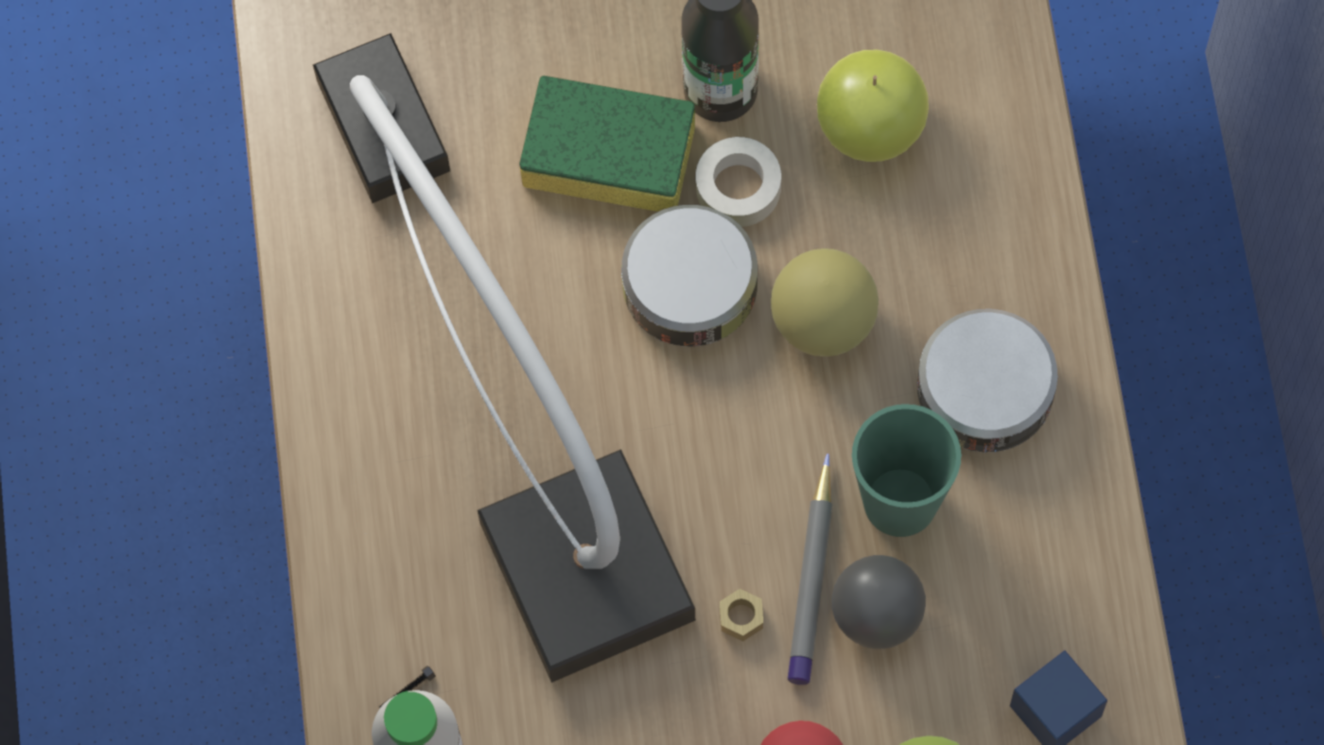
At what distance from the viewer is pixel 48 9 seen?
3.10m

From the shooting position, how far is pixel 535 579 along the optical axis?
2.23 m

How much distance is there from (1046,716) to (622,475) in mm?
296

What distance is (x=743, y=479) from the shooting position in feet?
7.49

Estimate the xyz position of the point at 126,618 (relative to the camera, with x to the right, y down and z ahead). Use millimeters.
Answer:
(-423, 194, 2916)

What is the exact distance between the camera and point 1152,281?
3.00 metres

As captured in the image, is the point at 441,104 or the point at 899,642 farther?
the point at 441,104

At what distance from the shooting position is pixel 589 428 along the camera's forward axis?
7.532 ft

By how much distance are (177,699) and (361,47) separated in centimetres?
73.2

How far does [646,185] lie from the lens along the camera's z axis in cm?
231.5

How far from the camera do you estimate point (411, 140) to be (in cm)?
233.4

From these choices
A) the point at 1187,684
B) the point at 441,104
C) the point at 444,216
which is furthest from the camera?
the point at 1187,684

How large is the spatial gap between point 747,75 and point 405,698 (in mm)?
467

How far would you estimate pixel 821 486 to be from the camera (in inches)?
89.29

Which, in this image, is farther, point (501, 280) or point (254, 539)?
point (254, 539)

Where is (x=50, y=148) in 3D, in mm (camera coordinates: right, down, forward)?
(-506, -185, 3059)

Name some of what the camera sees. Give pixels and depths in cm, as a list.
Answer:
- can [689,275]: 229.3 cm
- block [1058,701]: 218.8 cm

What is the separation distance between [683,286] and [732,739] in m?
0.28
